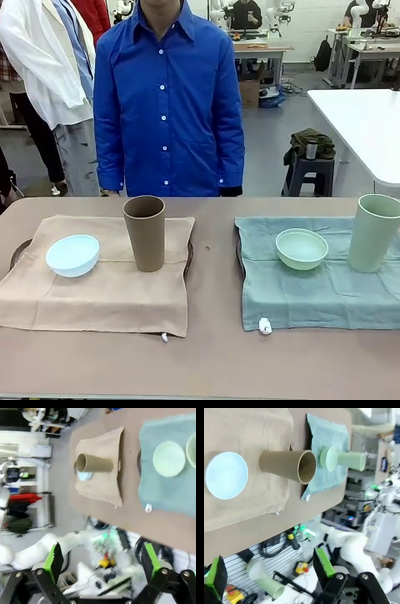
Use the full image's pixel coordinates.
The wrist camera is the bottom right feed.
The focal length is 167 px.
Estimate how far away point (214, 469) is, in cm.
37.1
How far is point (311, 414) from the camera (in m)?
0.643
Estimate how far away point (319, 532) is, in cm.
103.5
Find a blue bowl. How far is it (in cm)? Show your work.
Pixel: (226, 475)
Endpoints: (226, 452), (226, 499)
Apparent span = 499 − 452 = 47 px
Physical span ≈ 11.5 cm
Depth = focal length × physical span ÷ apparent span = 167 × 11.5 ÷ 47 = 40.9 cm
